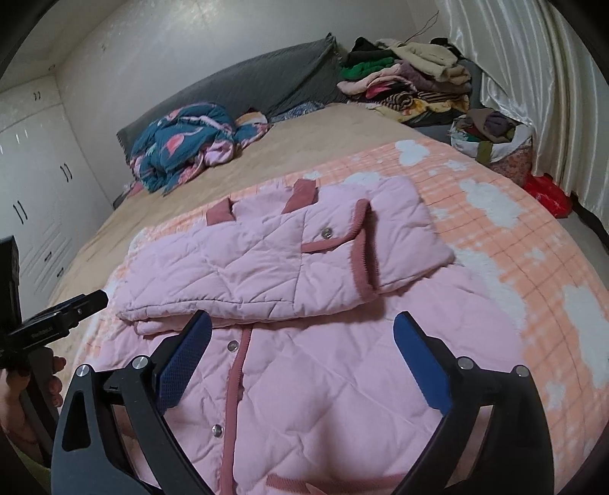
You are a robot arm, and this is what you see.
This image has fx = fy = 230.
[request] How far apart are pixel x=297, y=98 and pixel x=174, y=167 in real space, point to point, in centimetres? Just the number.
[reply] 114.4
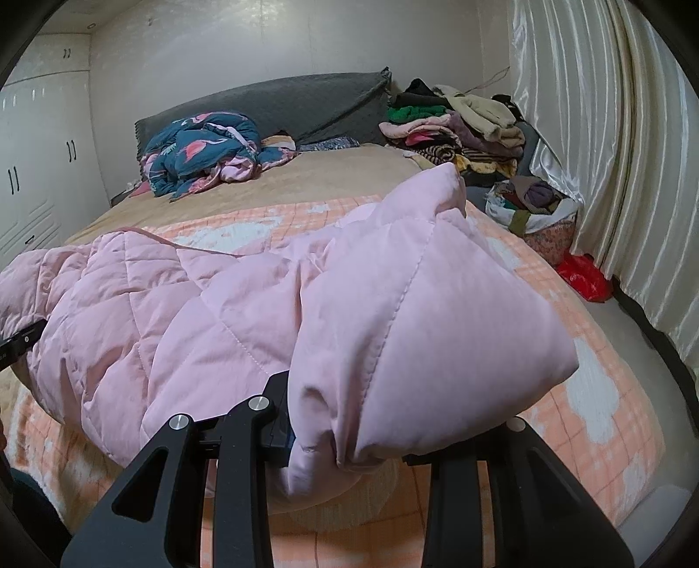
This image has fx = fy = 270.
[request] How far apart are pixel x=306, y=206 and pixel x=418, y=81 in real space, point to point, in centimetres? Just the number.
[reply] 159.8
